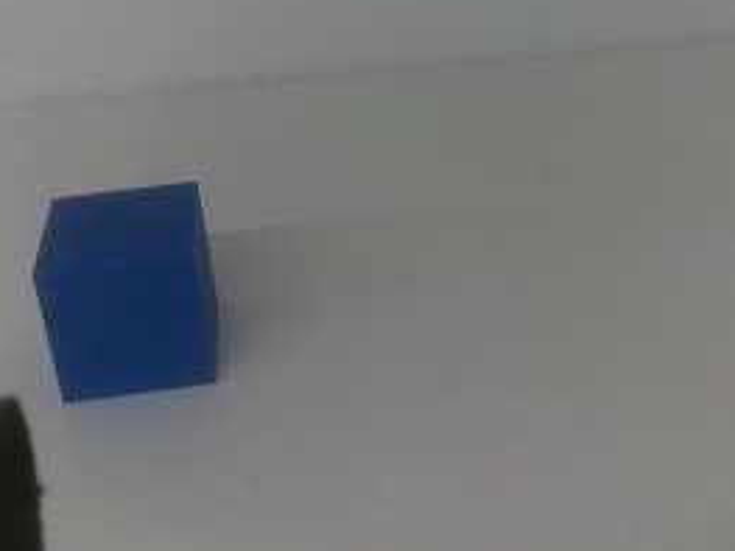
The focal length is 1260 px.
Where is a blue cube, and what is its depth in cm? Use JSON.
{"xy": [124, 275], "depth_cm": 39.8}
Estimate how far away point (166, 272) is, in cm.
40.0
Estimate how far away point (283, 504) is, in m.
0.367
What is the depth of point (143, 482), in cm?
38.1
